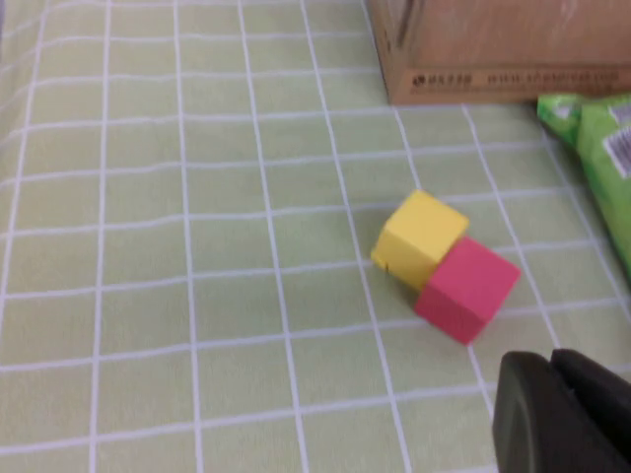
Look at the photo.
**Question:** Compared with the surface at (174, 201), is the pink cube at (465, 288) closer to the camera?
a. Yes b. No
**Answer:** a. Yes

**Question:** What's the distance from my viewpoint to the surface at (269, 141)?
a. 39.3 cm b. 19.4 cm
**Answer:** a. 39.3 cm

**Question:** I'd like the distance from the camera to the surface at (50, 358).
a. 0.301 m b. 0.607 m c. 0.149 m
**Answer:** a. 0.301 m

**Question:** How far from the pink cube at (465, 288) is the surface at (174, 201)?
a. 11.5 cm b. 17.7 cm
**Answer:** b. 17.7 cm

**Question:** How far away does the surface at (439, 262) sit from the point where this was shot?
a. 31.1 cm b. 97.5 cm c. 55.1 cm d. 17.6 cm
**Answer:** a. 31.1 cm

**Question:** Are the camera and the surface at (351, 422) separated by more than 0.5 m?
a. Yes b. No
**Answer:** b. No

